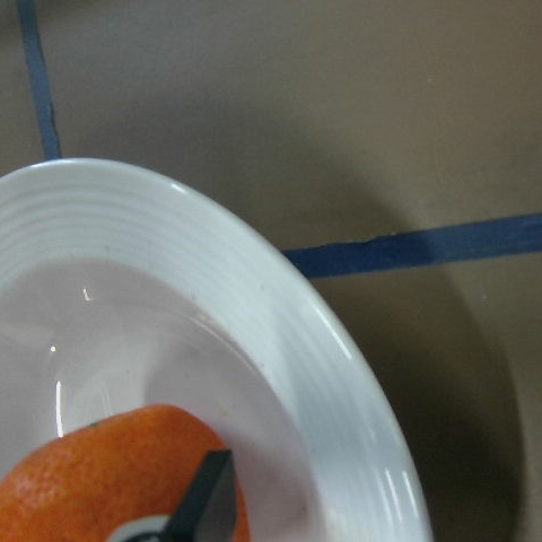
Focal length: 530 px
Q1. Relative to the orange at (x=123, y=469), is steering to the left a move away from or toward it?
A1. Toward

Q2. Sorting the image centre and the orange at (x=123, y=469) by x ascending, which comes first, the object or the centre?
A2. The object

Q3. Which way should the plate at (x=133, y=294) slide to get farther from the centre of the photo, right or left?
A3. Left

